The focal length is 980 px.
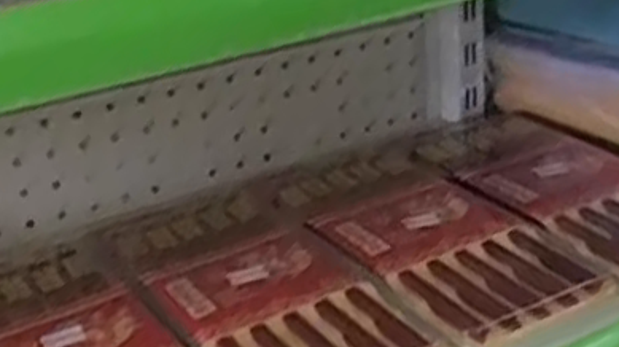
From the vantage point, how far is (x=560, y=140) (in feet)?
2.455

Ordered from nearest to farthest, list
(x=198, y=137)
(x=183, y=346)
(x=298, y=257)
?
(x=183, y=346) → (x=298, y=257) → (x=198, y=137)

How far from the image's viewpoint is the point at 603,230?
623 mm

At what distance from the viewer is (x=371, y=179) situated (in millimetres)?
723

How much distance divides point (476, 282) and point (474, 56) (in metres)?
0.306

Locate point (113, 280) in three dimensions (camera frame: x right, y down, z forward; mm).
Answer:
(-122, 67, 613)

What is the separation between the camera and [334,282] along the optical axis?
58.6cm

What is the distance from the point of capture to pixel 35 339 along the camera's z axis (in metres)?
0.558

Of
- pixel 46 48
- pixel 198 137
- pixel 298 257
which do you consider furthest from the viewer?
pixel 198 137

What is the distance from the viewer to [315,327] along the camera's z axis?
551 mm

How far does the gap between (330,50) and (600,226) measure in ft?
0.928

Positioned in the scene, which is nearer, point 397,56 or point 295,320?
point 295,320

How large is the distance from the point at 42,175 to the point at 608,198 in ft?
1.328

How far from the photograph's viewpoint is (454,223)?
0.641 m

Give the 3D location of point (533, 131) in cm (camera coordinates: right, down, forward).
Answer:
(17.5, -3.3, 76.2)

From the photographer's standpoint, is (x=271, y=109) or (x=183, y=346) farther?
(x=271, y=109)

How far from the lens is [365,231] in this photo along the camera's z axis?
640 mm

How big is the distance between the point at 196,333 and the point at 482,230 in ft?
0.662

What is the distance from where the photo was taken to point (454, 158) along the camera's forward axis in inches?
29.39

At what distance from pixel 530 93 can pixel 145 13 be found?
321 millimetres

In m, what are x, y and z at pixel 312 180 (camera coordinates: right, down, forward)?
(0.002, 0.005, 0.728)

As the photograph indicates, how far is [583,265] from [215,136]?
320 millimetres
